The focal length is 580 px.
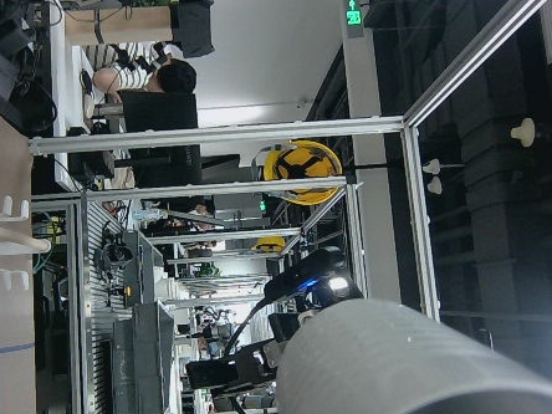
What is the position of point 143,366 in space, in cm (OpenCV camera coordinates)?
(-46.4, 55.8, 197.0)

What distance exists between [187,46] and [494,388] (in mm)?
2307

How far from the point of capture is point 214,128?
4.521 ft

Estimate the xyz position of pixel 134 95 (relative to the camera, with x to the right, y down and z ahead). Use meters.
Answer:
(-0.578, -0.458, 2.362)

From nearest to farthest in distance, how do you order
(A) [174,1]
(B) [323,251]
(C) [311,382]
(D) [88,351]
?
1. (C) [311,382]
2. (B) [323,251]
3. (D) [88,351]
4. (A) [174,1]

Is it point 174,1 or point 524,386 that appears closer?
point 524,386

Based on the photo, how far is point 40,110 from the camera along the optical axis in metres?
1.373

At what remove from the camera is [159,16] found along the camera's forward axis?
2180mm

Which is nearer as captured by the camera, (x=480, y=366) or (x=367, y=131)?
(x=480, y=366)

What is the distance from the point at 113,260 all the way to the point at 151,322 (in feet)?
0.960

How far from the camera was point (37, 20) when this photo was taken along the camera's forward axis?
4.286ft

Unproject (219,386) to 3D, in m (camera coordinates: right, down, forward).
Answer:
(-0.044, 0.140, 0.441)

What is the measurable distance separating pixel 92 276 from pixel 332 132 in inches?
40.94

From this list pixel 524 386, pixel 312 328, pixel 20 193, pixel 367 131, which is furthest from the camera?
pixel 367 131

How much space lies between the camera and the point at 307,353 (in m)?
0.170

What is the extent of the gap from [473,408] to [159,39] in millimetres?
2254

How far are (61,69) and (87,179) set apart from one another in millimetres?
389

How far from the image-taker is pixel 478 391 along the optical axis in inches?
4.53

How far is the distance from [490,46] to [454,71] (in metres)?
0.125

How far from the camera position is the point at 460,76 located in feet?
3.677

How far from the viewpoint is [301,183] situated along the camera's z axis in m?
1.969

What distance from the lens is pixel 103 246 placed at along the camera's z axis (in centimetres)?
209.1

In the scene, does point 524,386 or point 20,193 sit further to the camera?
point 20,193
